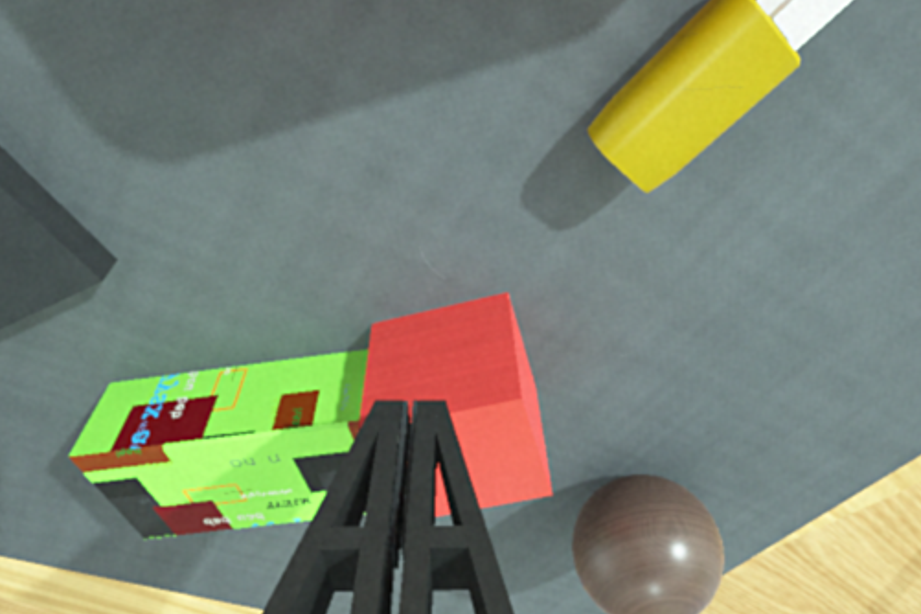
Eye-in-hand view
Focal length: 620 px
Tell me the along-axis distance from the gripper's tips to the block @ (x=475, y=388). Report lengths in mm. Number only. 13
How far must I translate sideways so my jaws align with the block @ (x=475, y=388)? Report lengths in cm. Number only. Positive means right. 1.1
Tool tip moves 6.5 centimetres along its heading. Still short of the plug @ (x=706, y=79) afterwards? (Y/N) N
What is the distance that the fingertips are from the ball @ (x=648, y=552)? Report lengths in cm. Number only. 8.9
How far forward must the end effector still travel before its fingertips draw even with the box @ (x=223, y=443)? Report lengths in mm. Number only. 15
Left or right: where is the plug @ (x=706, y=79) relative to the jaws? right
